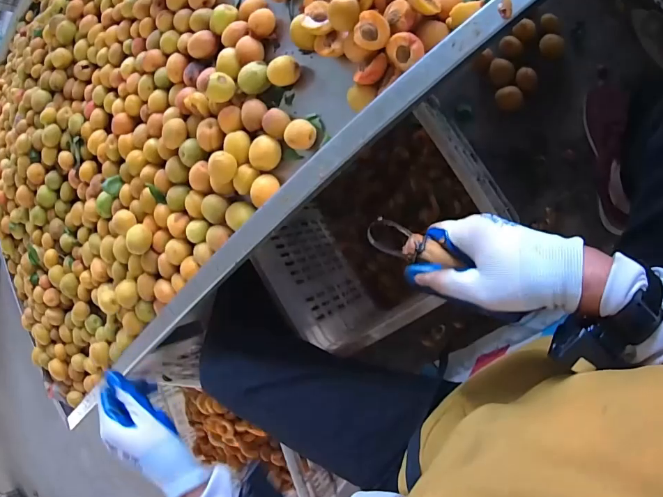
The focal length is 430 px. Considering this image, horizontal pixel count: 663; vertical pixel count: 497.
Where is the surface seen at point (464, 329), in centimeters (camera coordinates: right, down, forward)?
(27.2, 17.0, 84.1)

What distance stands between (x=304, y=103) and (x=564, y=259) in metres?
0.331

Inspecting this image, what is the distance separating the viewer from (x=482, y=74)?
69.5 centimetres

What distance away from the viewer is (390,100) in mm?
367

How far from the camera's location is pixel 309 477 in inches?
30.49

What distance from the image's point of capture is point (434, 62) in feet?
1.126

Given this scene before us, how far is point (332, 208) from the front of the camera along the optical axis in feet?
2.885

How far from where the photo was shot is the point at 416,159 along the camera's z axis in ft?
2.471

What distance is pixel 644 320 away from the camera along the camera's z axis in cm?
24.9

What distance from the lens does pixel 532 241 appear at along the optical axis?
28.8 cm

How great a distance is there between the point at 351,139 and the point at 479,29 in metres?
0.155

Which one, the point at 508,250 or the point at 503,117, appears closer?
the point at 508,250

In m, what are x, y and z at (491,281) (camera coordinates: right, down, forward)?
(0.115, 0.024, 0.293)

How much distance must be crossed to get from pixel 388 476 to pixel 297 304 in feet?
1.028

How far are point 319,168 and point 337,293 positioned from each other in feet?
1.383

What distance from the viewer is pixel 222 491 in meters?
0.354

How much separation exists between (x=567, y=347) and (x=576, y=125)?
55.2cm

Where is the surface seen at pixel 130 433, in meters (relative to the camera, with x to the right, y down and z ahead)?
(-0.190, 0.175, 0.344)

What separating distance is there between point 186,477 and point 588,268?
1.250 ft
